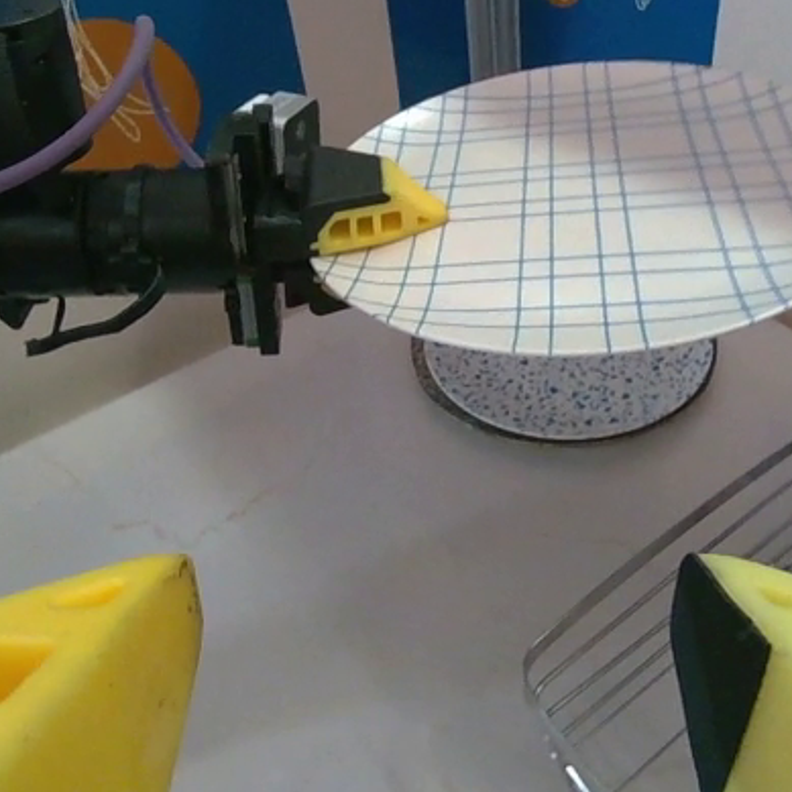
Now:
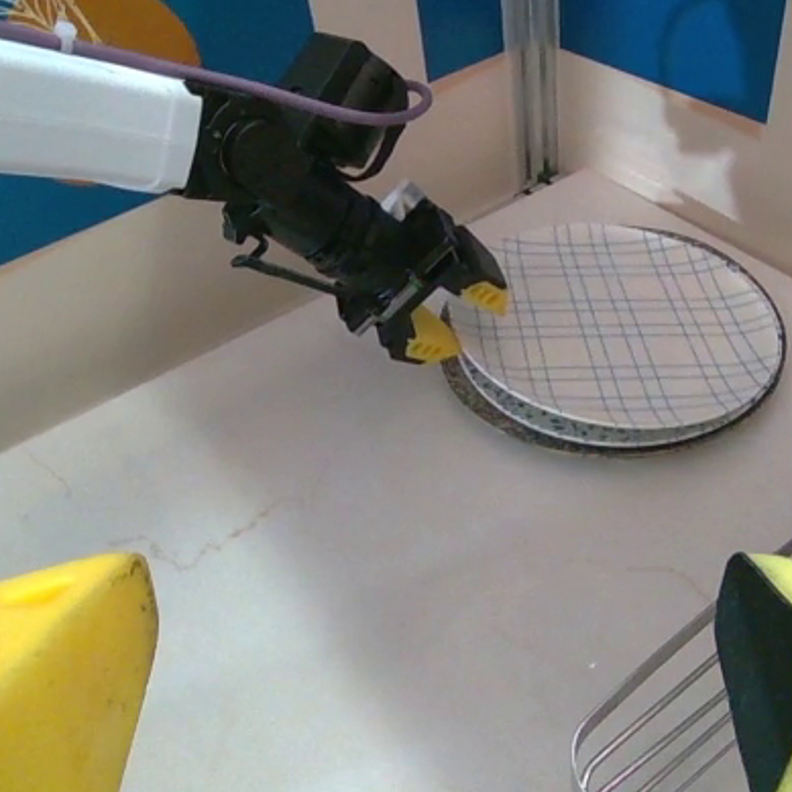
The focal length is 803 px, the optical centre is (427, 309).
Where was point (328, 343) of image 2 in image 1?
[310, 351]
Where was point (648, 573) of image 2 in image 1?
[595, 544]
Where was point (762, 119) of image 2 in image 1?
hidden
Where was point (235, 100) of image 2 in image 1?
moved
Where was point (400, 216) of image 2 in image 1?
hidden
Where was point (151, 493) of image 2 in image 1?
[153, 484]
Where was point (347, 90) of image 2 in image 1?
moved
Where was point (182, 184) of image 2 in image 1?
moved
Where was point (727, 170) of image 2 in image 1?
hidden
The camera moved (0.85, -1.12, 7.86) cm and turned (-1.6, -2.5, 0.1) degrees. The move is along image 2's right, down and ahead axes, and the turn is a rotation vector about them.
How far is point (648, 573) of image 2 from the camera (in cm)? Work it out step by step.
Match in image 1: (595, 544)
Lens distortion: small
Corrected for the turn = (595, 544) rotated by (1.6, 2.5, -0.1) degrees = (631, 522)
Disparity in y = 522 - 573 = -51 px
Pixels from centre = 522 - 309 = 213 px
Depth = (focal length * move down - pixels from centre * move ahead) / disparity = (803 * (-1.12) - 213 * 7.86) / (-51) = (-899.36 - 1674.18) / (-51) = -2573.54 / (-51) = 50.5 cm
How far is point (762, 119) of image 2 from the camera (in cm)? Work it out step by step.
Match in image 1: hidden, so can't triangulate
Estimated depth ≈ 66.1 cm
